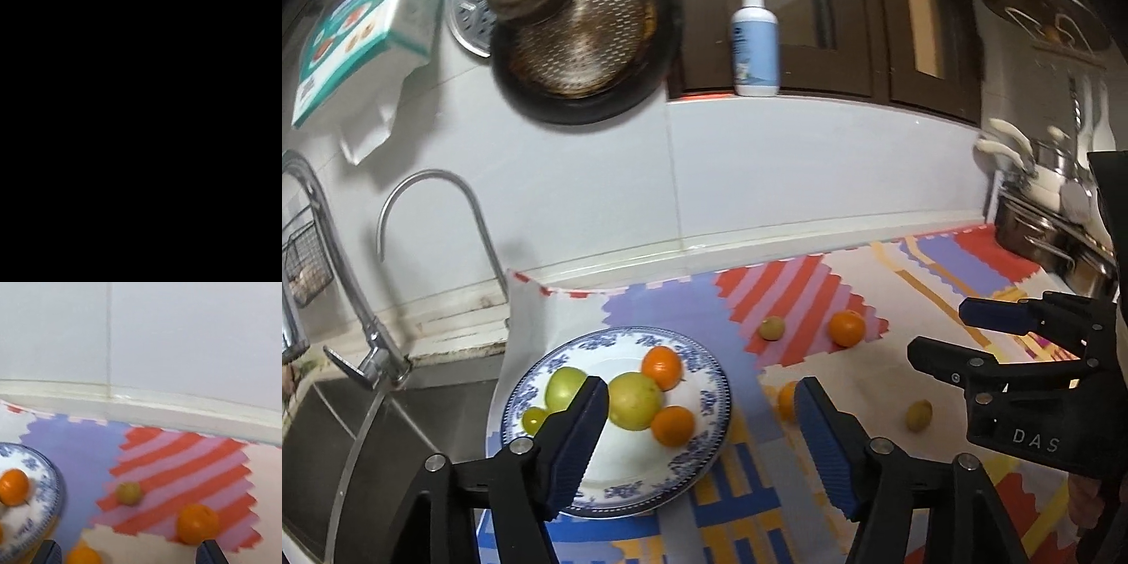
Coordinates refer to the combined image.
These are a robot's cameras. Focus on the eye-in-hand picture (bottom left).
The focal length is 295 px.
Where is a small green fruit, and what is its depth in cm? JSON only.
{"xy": [128, 492], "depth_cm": 31.2}
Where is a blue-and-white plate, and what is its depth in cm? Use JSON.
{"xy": [48, 486], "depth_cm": 32.5}
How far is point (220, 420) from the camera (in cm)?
40.4
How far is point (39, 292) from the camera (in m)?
0.35
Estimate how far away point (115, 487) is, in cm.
34.5
